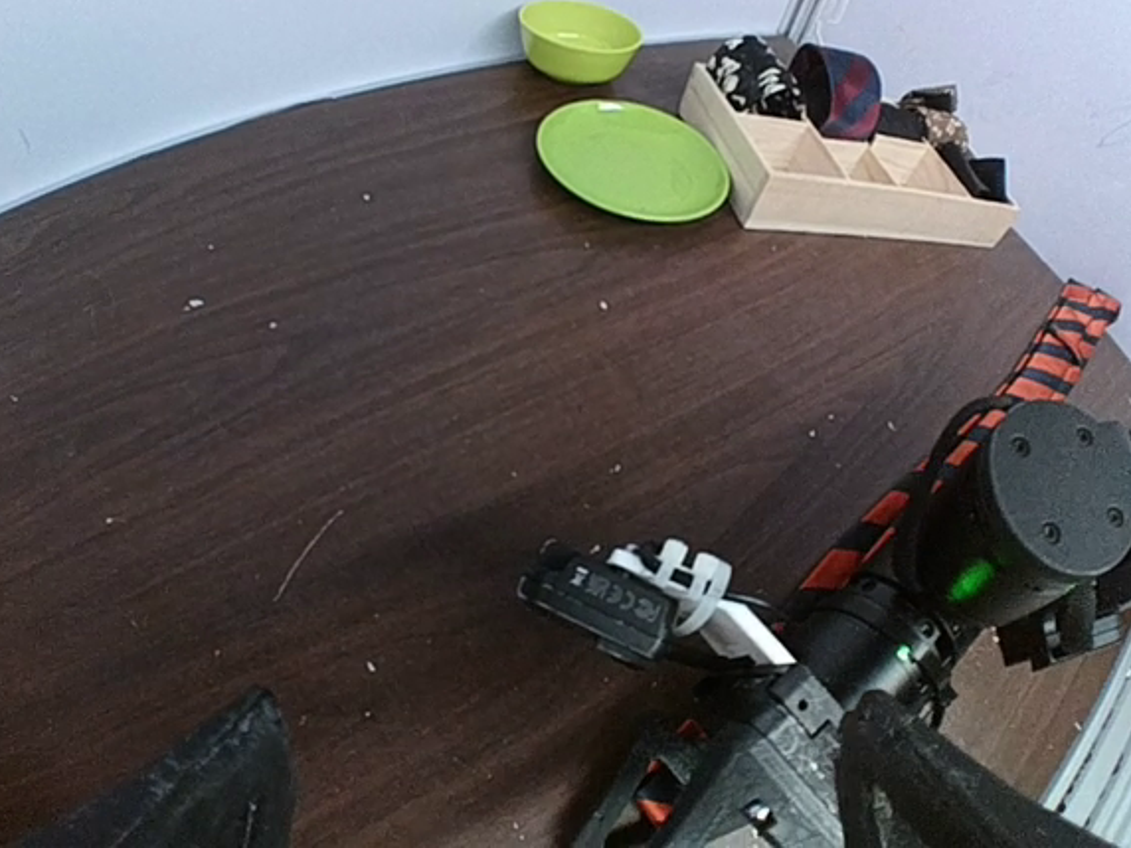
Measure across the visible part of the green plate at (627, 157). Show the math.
Real size ≈ 15.0 cm
Edge pixels: (538, 129), (725, 191)
Size in pixels = √((725 - 538)² + (191 - 129)²) = 197 px
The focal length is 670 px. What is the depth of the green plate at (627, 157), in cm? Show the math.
Depth = focal length × real size / size in pixels = 670 × 15.0 / 197 = 51.0 cm
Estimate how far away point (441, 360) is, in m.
0.368
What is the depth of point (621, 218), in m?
0.464
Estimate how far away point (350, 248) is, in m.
0.403
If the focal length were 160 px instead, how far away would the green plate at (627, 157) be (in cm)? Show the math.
Depth = focal length × real size / size in pixels = 160 × 15.0 / 197 = 12.2 cm
